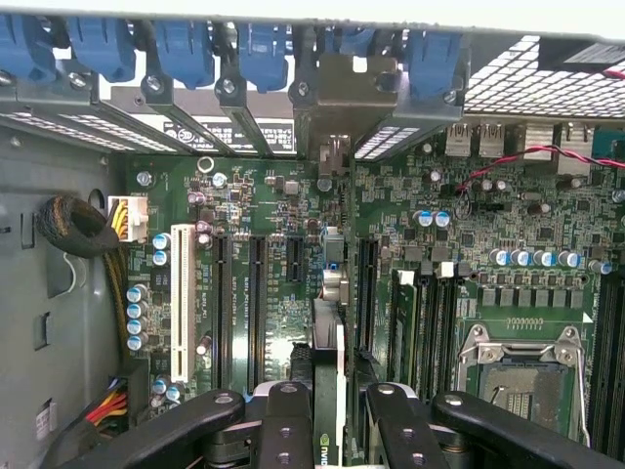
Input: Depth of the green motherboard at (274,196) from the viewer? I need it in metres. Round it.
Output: 0.22 metres
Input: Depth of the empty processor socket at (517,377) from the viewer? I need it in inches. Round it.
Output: 9 inches
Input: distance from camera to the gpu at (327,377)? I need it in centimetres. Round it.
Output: 13 centimetres
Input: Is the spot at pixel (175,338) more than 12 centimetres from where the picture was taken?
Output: yes
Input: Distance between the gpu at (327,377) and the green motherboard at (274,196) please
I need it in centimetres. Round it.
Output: 11 centimetres
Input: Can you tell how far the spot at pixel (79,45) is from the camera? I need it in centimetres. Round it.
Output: 9 centimetres
